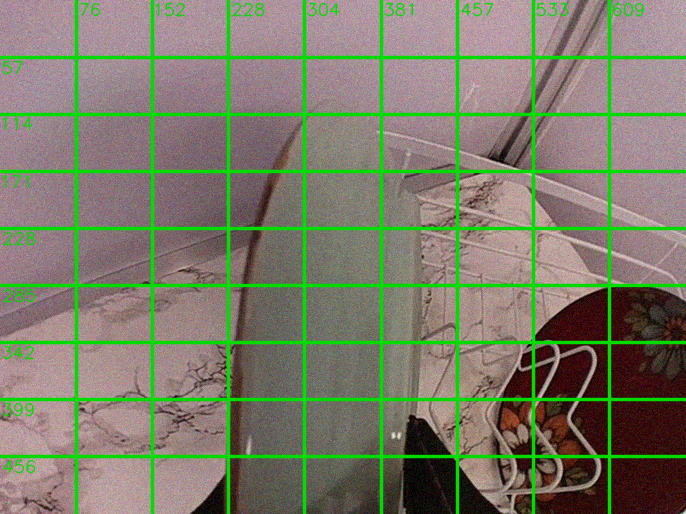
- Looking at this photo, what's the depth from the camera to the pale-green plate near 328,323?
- 6.7 cm
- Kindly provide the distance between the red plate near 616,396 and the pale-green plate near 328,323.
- 19.5 cm
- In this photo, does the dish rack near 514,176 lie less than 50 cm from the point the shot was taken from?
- Yes
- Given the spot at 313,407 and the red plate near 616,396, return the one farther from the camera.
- The red plate near 616,396
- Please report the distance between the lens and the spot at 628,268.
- 30.4 cm
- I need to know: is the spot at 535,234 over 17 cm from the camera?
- Yes
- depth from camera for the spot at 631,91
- 25.0 cm
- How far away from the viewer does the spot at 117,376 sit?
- 21.8 cm
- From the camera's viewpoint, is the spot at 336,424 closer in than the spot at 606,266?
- Yes
